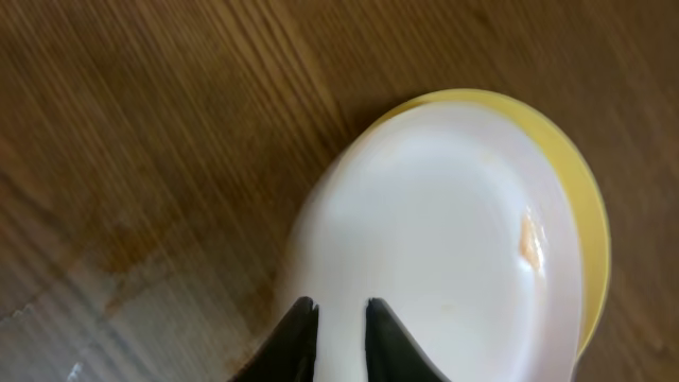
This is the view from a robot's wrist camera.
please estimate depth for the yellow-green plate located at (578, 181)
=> About 220 mm
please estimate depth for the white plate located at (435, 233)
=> About 212 mm
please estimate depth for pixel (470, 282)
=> About 216 mm
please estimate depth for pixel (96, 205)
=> About 187 mm
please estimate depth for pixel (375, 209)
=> About 205 mm
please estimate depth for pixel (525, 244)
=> About 220 mm
